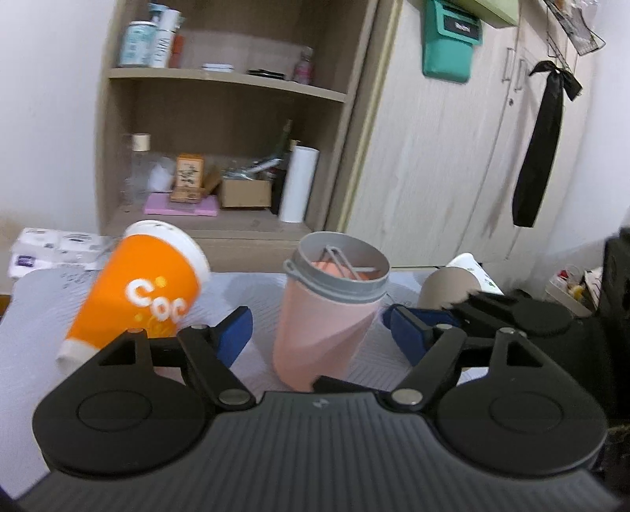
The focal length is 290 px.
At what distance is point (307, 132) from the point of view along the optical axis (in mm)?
708

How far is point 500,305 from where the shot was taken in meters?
0.162

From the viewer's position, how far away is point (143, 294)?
170 mm

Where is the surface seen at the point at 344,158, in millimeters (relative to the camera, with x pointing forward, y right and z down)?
(594, 53, -177)

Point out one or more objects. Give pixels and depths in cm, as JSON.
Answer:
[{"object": "orange paper cup", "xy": [138, 295], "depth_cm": 16.6}]

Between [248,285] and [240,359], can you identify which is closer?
[240,359]

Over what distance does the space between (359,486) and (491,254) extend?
103.9cm

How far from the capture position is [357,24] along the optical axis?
488 millimetres

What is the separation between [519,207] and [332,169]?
53.8cm

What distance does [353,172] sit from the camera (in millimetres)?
568

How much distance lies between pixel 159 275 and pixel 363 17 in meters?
0.592

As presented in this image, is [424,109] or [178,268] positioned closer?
[178,268]

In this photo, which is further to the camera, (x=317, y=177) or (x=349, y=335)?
(x=317, y=177)

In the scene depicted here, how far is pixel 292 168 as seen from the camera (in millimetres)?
647

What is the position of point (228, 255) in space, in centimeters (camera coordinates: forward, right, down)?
(59.1, -18.6, 2.2)

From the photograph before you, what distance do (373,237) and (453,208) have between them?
24.2cm

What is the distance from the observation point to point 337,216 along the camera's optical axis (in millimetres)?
627

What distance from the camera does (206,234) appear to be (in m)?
0.571
